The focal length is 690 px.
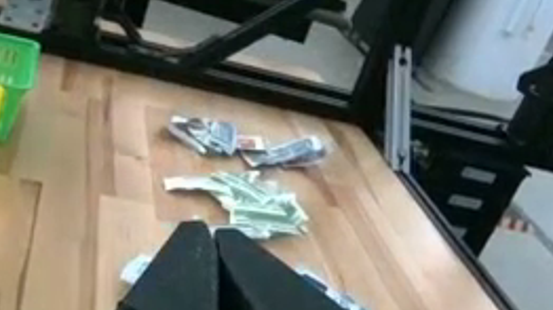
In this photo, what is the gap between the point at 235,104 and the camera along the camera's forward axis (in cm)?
83.8

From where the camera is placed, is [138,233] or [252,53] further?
[252,53]

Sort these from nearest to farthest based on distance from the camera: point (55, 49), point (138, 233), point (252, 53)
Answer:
point (138, 233) → point (55, 49) → point (252, 53)

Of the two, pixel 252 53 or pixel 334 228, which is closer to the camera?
pixel 334 228

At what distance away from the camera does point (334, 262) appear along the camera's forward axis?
595 millimetres

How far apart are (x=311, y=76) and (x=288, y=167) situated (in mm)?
263

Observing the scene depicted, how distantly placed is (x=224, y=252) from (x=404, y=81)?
2.566ft

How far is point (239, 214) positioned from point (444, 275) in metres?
0.19

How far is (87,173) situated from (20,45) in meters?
0.15

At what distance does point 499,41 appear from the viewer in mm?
4100

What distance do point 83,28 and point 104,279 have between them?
0.40 m

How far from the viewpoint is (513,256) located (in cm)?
274.0

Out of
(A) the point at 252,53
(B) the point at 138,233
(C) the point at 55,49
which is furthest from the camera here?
(A) the point at 252,53

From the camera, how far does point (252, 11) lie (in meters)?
1.14

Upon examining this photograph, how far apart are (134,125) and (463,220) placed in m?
0.51

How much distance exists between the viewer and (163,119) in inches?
29.15

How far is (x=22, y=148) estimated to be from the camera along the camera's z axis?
582 millimetres

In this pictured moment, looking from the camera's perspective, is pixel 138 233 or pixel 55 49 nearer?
pixel 138 233

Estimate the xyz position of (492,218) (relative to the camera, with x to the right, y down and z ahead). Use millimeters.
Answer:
(291, 87, 1011)

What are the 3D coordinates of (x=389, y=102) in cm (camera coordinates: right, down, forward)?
(13.0, -6.4, 85.2)

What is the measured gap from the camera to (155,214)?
1.854 feet

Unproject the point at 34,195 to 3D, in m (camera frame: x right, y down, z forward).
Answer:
(-0.194, 0.033, 0.526)

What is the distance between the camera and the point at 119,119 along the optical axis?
2.308ft
